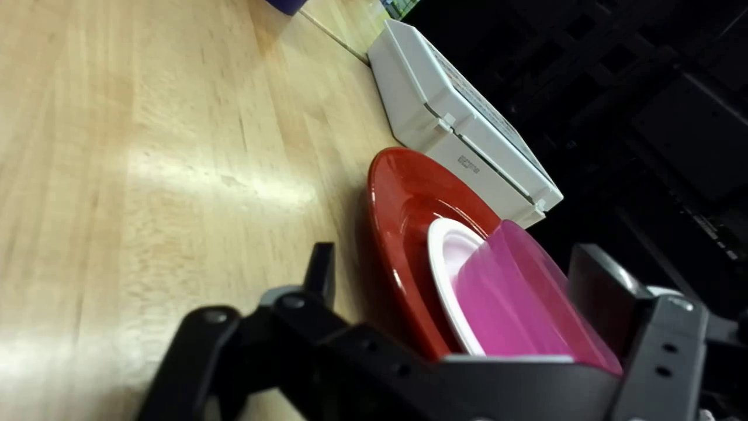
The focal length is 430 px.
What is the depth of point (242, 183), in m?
0.182
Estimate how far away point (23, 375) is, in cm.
8.9
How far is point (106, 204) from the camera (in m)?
0.128
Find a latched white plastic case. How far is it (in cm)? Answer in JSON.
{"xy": [467, 123], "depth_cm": 38.3}
